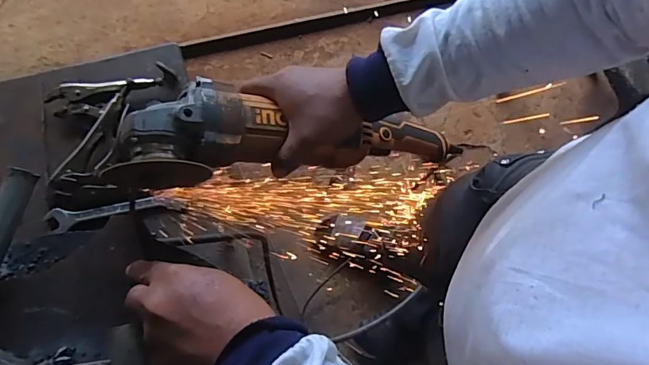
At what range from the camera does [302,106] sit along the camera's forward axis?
40.4 cm

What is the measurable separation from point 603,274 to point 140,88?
2.232 ft

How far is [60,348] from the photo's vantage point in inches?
14.94

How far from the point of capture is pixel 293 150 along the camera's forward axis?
407mm

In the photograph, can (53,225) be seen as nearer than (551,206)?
No

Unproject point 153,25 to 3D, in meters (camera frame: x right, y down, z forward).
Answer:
(-0.505, -0.465, 1.334)

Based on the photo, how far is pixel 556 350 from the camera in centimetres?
21.6

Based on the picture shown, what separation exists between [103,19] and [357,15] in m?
0.767

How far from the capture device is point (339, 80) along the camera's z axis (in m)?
0.407

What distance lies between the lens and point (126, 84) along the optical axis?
709 millimetres

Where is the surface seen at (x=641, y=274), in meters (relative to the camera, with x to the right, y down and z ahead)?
(0.153, 0.044, 0.217)

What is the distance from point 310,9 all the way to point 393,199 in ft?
2.873

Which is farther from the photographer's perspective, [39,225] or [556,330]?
[39,225]

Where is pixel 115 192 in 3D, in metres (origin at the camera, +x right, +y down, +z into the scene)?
(-0.326, 0.016, 0.704)

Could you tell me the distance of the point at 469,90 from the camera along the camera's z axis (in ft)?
1.264

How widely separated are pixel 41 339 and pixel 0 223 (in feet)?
0.340

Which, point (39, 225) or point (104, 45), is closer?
point (39, 225)

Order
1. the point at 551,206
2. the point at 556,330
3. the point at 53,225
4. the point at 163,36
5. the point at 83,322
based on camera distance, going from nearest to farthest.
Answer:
the point at 556,330 < the point at 551,206 < the point at 83,322 < the point at 53,225 < the point at 163,36

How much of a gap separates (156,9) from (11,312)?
1.182m

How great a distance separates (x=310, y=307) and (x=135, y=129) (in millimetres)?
927

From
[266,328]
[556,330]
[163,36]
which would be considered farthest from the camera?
[163,36]

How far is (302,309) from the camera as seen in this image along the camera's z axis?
119.5 cm

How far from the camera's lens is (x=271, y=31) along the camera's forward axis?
132.1 cm
